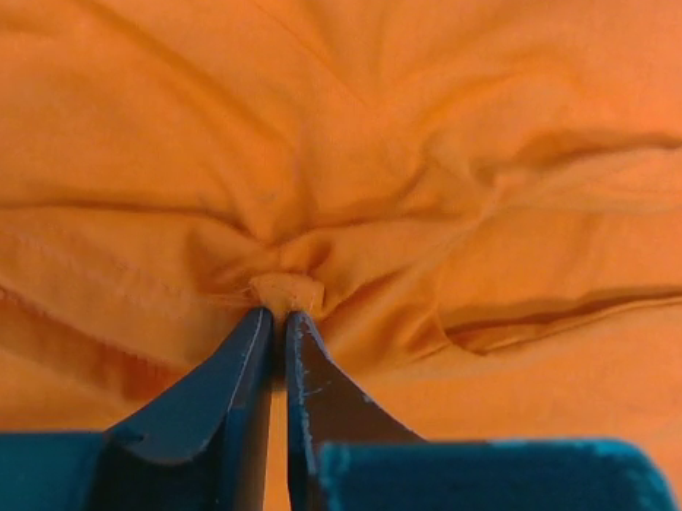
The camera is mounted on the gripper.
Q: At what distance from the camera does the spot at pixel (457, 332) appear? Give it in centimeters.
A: 19.4cm
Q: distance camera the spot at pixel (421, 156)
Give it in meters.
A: 0.171m
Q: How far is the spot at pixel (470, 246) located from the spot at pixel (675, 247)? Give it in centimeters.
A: 7.8cm
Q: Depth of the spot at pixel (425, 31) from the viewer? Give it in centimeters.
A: 16.2cm
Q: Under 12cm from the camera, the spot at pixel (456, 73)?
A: no
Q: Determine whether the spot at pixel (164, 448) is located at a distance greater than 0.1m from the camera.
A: no
